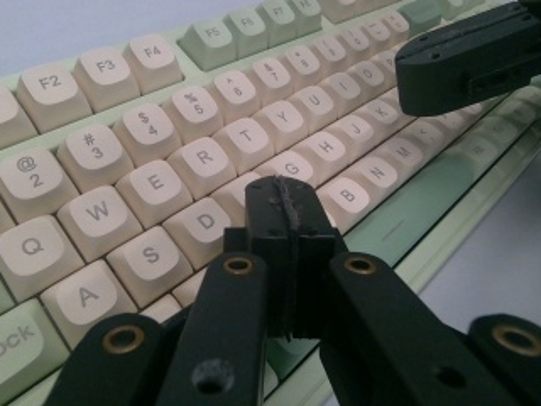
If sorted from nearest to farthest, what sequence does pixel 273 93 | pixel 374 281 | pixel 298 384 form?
pixel 374 281, pixel 298 384, pixel 273 93

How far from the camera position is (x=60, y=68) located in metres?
0.112

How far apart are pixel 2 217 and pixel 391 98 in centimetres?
15.4

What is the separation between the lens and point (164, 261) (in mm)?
97

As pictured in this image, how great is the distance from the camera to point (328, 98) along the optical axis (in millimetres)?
154

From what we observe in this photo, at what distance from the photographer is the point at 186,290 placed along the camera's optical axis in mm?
98

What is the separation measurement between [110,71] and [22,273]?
2.81 inches

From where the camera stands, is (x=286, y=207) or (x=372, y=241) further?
(x=372, y=241)

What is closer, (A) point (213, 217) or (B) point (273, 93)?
(A) point (213, 217)

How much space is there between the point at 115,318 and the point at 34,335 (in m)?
0.036

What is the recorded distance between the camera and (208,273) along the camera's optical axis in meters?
0.069

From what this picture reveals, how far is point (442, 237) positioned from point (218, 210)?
86 mm

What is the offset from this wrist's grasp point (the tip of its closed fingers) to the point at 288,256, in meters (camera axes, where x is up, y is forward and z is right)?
(-0.009, -0.035, 0.004)

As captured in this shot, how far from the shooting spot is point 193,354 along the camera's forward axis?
50 millimetres

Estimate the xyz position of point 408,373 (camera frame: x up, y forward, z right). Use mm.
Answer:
(-22, 48, 18)

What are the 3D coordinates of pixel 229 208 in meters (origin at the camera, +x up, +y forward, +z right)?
(-0.002, 0.113, -0.013)

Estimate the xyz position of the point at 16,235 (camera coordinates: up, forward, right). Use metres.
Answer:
(-0.008, 0.088, -0.065)

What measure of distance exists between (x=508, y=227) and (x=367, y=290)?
0.154 meters

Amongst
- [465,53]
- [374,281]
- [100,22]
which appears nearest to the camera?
[374,281]

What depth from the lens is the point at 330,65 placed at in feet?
0.540

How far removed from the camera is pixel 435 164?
0.517 feet

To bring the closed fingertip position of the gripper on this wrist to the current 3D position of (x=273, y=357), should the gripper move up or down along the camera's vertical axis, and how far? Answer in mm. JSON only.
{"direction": "down", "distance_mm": 37}

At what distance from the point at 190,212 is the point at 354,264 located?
5.4 cm

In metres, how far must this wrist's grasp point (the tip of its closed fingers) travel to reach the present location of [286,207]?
0.028

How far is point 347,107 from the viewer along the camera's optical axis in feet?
0.523

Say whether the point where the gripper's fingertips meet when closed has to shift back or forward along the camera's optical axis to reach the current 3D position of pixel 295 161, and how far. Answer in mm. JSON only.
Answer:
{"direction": "forward", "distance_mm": 19}

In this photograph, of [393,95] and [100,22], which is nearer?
[393,95]
